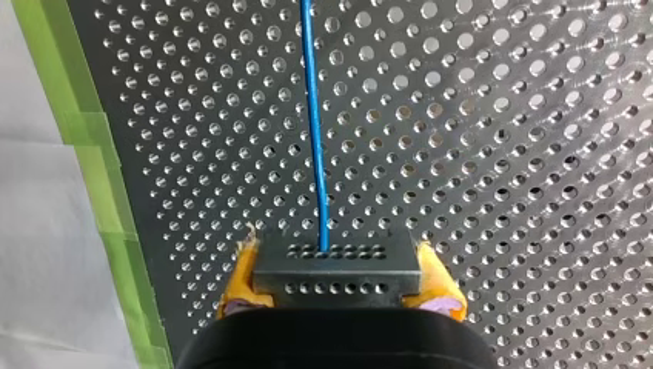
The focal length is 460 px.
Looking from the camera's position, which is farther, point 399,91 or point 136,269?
point 136,269

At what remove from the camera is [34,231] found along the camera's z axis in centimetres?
44.7

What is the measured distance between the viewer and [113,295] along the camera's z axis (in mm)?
451

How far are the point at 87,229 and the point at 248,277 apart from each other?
364 millimetres

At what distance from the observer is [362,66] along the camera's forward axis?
29.8 centimetres

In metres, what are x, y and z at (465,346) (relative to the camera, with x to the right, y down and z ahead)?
(0.024, 0.026, 0.081)

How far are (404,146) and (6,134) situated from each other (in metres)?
0.343

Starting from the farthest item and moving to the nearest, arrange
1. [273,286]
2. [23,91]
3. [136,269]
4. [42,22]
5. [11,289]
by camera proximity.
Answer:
[11,289], [136,269], [23,91], [42,22], [273,286]

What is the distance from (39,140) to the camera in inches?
15.56

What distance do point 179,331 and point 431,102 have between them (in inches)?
12.46

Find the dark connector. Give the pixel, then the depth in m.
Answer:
[336,266], 0.114 m

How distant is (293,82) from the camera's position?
1.033 ft

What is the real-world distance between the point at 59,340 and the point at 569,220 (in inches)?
20.40

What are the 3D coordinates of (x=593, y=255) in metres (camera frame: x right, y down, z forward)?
(0.175, 0.039, 0.308)

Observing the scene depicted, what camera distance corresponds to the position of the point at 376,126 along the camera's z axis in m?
0.312

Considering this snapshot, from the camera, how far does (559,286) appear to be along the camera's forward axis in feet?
1.060

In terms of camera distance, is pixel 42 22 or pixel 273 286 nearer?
pixel 273 286

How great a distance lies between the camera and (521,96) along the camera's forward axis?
281mm

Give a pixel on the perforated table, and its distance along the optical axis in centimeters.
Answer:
[499, 154], 29.8 centimeters
